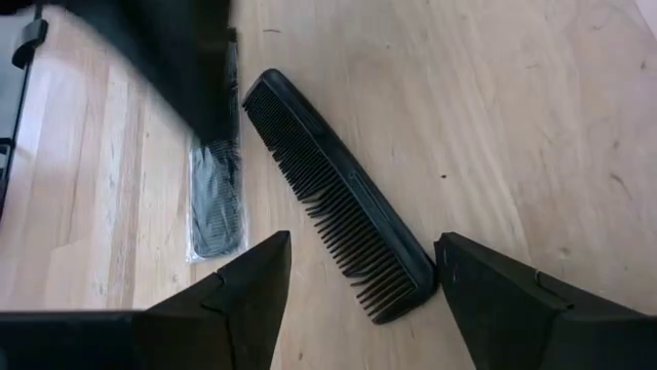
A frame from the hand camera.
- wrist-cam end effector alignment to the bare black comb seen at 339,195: left: 8 millimetres; up: 8 millimetres
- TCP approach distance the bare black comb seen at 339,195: 22 millimetres
